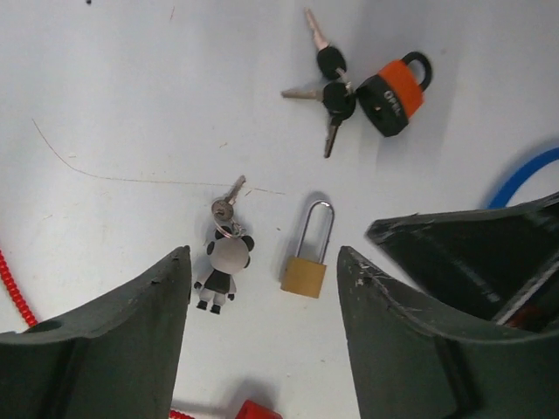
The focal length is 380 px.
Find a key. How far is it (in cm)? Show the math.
Position in the image: (331, 60)
Opposite edges: (307, 22), (340, 77)
Apparent size = sqrt((340 - 307)^2 + (77 - 22)^2) = 64 px
True size: about 4.8 cm
Distance = focal length * true size / apparent size = 380 * 4.8 / 64 = 28.5 cm
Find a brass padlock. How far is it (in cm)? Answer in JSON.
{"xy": [305, 271], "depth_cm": 27.4}
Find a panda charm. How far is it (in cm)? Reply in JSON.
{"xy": [228, 250], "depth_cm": 24.9}
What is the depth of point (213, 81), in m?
0.255
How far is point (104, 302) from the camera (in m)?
0.092
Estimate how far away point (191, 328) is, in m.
0.260
